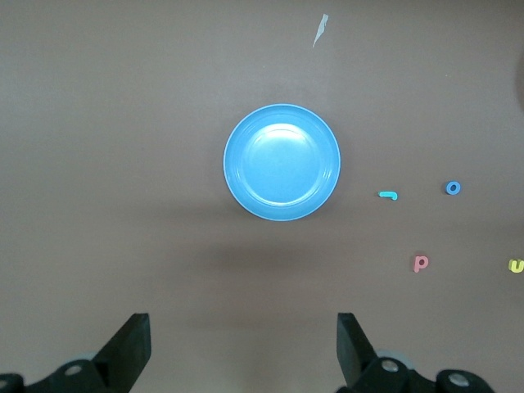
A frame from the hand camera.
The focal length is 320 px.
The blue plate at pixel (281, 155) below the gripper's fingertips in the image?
No.
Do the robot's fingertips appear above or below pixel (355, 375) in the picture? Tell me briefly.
In the picture, the robot's fingertips are above pixel (355, 375).
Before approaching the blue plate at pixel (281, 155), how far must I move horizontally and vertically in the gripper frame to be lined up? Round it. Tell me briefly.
Move 4 centimeters right and 11 centimeters up.
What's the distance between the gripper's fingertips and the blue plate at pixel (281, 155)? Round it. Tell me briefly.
Approximately 41 centimeters.
